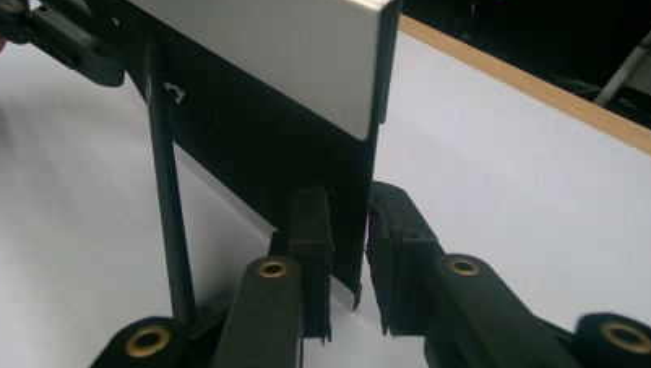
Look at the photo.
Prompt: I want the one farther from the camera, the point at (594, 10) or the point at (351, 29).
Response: the point at (594, 10)

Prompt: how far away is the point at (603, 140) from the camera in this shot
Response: 31.4 cm

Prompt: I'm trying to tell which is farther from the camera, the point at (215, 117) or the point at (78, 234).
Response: the point at (78, 234)

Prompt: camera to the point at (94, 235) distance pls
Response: 19.3 cm

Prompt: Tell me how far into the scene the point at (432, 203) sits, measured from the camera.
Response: 23.9 cm

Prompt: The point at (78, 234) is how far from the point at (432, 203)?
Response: 21.5 cm

